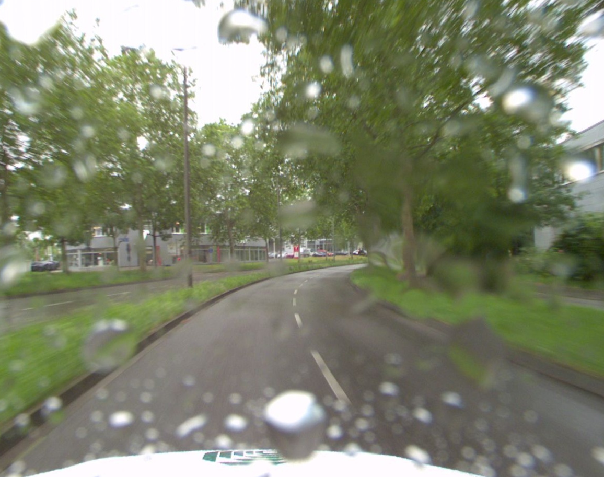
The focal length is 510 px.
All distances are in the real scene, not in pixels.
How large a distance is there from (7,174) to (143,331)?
60.0ft

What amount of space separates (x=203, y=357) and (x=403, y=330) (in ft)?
17.1

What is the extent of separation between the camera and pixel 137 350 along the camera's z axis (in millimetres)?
8185

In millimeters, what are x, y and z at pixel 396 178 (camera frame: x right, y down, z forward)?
(4039, -2620, 23673)

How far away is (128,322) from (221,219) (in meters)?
56.2

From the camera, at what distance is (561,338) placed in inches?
338

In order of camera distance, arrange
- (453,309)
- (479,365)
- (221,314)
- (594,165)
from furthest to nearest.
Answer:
(594,165)
(221,314)
(453,309)
(479,365)

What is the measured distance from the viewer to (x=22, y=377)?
490 centimetres

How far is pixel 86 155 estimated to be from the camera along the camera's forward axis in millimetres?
27005

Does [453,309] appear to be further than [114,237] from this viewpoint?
No

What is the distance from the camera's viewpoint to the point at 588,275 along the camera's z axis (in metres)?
23.2

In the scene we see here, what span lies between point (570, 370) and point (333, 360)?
3098 mm

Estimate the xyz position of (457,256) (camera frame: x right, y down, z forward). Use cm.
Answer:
(1193, 145, 4203)

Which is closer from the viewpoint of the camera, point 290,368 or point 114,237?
point 290,368

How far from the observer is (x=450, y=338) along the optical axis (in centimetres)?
1083

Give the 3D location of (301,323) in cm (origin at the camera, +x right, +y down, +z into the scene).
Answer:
(-10, 208, 1249)

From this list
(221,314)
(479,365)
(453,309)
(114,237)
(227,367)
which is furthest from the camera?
(114,237)

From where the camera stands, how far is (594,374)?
6683 millimetres

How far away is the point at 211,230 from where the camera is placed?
223 ft

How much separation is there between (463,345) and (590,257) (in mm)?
14814

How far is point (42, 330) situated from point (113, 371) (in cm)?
228

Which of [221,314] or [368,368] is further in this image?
[221,314]

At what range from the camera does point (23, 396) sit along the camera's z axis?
449 cm
